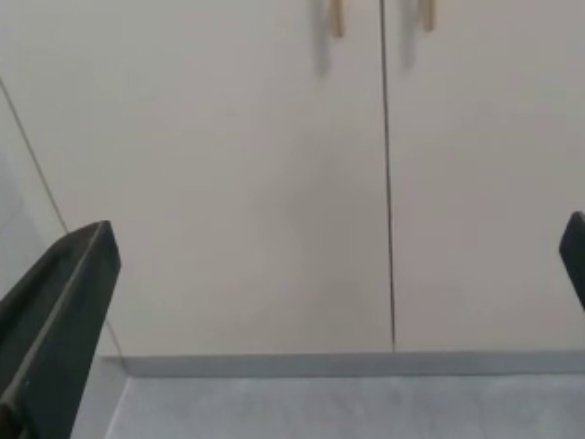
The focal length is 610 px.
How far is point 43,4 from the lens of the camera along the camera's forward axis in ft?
1.976

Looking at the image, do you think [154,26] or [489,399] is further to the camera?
[489,399]

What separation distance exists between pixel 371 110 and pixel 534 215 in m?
0.238

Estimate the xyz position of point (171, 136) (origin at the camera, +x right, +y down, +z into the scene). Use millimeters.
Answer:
(-133, -92, 676)

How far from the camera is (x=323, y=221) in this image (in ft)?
2.402

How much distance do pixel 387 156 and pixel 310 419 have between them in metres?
0.442

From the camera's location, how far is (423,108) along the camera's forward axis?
63.9 centimetres

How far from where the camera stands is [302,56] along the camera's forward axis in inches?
24.28

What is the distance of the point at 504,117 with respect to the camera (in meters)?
0.636

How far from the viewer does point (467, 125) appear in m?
0.646

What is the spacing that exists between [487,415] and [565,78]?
1.659 ft

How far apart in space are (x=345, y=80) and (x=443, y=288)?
0.315 m

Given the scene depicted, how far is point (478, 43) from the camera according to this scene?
23.40 inches

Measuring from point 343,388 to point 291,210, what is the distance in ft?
1.181

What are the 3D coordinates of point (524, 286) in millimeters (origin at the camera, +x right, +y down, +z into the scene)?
(303, 87, 771)

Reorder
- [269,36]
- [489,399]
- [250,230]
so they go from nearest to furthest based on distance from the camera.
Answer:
1. [269,36]
2. [250,230]
3. [489,399]

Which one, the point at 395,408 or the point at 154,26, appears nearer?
the point at 154,26

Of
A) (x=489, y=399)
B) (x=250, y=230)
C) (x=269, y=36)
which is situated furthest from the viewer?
(x=489, y=399)

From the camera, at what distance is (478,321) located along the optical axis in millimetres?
817

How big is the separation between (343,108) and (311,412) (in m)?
0.492

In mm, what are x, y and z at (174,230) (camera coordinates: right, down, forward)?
(-145, 15, 753)

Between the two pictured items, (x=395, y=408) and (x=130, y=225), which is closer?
(x=130, y=225)

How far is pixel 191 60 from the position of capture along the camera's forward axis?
625 mm
